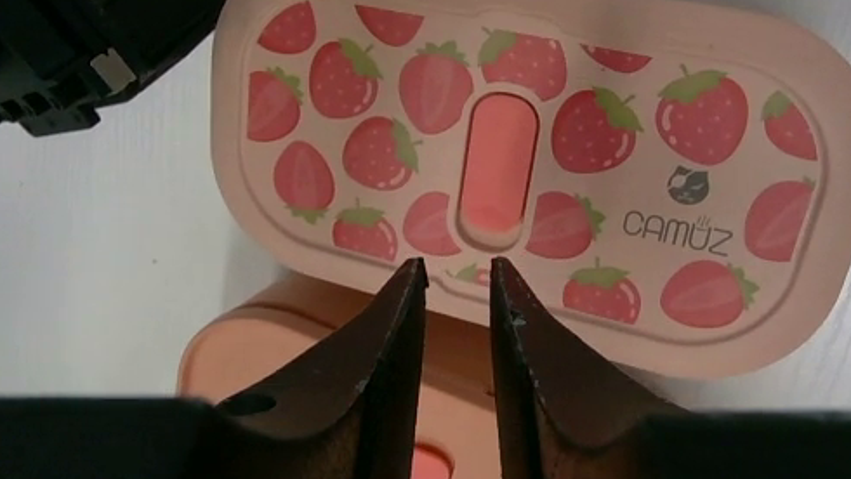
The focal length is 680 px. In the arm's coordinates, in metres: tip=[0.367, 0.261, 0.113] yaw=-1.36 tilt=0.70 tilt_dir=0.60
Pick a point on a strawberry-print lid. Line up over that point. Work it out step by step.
Strawberry-print lid: at (700, 181)
Going straight down, the gripper lands at: (507, 208)
Error right in the picture: about 0.052 m
Error up in the picture: about 0.012 m
Picture right, in the arm's axes = (cos(yaw), sin(yaw)) = (cos(-1.36), sin(-1.36)) = (0.209, -0.978)
Picture up, in the arm's axes = (-sin(yaw), cos(yaw)) = (0.978, 0.209)
Move = error right * picture right + error up * picture up = 0.052 * (0.209, -0.978) + 0.012 * (0.978, 0.209) = (0.023, -0.048) m
Goal = tip + move = (0.367, 0.261) + (0.023, -0.048) = (0.390, 0.213) m
Distance to move = sqrt(0.023^2 + (-0.048)^2) = 0.053 m
Already lined up (within 0.02 m)? 0.053 >= 0.02, so no
